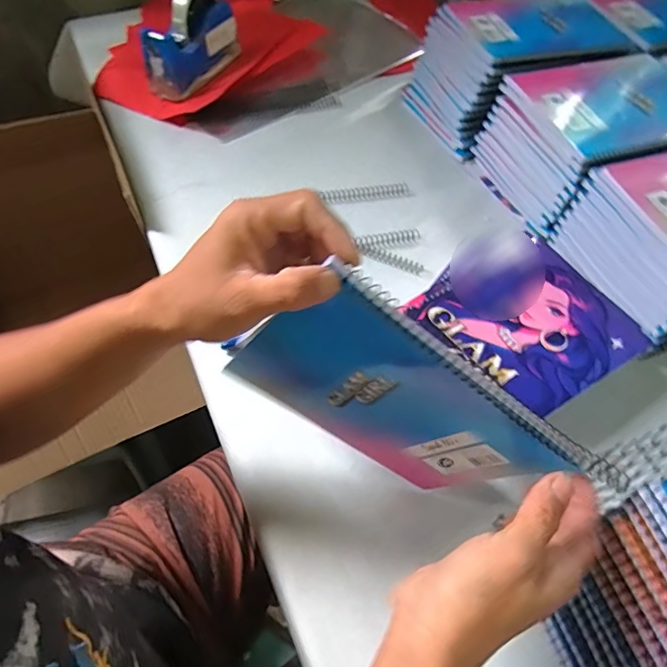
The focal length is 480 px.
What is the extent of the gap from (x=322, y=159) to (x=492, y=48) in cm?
25.0

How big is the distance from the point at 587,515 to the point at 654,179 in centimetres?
34.9

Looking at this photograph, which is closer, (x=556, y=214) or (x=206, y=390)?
(x=206, y=390)

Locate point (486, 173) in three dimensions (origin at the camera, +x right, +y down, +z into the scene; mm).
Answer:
(199, -208, 614)

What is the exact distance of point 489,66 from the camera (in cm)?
56.1

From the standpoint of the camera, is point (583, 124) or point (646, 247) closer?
point (646, 247)

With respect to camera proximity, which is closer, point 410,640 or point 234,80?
point 410,640

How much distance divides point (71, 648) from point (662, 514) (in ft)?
1.046

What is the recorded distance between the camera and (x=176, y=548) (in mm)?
487

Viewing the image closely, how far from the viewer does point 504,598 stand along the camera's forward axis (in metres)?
0.228

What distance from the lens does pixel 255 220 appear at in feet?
0.796

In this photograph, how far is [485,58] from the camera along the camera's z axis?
22.14 inches

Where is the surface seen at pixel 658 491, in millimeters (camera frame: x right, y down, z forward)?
(177, 86, 270)

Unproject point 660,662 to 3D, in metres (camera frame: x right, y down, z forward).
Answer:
(0.187, 0.189, 0.289)

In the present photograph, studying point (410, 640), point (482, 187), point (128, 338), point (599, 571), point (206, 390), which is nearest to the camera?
point (410, 640)

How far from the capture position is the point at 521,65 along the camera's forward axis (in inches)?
21.73

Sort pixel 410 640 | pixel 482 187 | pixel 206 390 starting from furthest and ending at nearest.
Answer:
1. pixel 482 187
2. pixel 206 390
3. pixel 410 640

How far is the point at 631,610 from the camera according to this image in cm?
30.1

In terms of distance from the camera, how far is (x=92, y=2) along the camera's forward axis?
869 mm

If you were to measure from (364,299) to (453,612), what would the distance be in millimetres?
155

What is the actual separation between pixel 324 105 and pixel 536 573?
2.081 ft

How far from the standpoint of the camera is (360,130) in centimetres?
66.2
